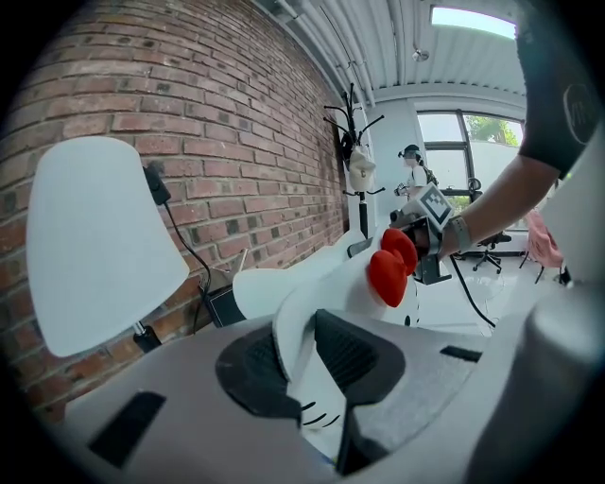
- Depth estimate for the spot at pixel 401,199, please.
- approx. 191.8 cm
- Depth estimate for the spot at pixel 340,321, please.
- approx. 8.6 cm
- Depth estimate for the spot at pixel 214,303, please.
- approx. 23.9 cm
- Depth estimate for the spot at pixel 263,135, please.
- approx. 47.8 cm
- Depth estimate for the spot at pixel 184,257, please.
- approx. 28.6 cm
- Depth estimate for the spot at pixel 331,216, please.
- approx. 108.8 cm
